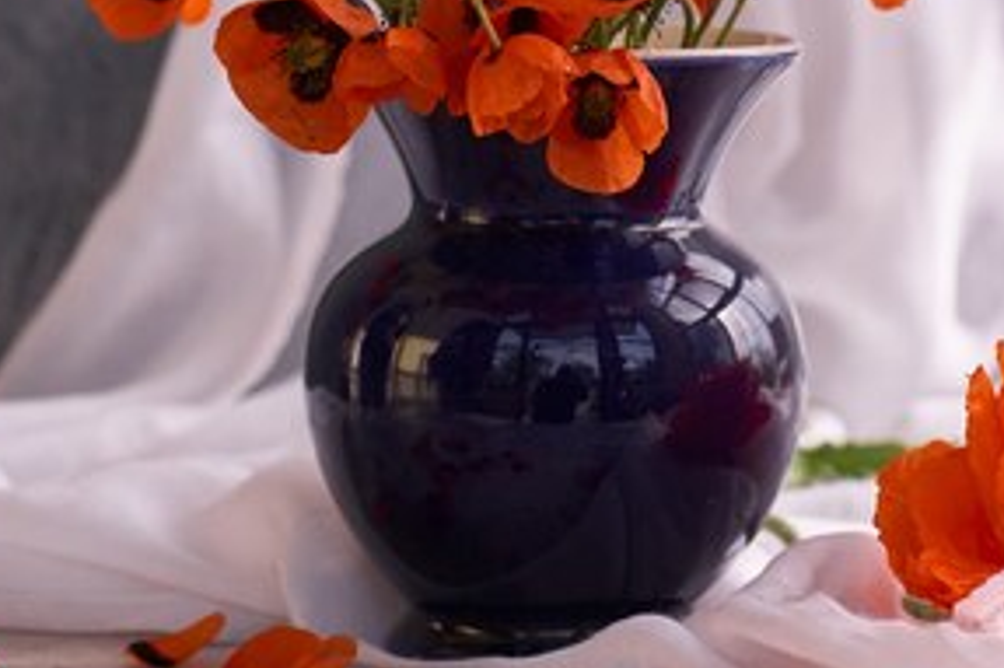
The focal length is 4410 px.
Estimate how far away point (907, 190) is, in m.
1.666
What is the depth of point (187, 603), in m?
1.305
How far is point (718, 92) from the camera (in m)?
1.209
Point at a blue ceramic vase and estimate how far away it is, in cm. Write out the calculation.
Location: (557, 379)
Edges: (439, 652), (697, 50)
Size in pixels = √((697 - 439)² + (652 - 50)²) = 655 px
True size ≈ 17.8 cm
Distance = focal length × true size / size in pixels = 4410 × 17.8 / 655 = 119.8 cm
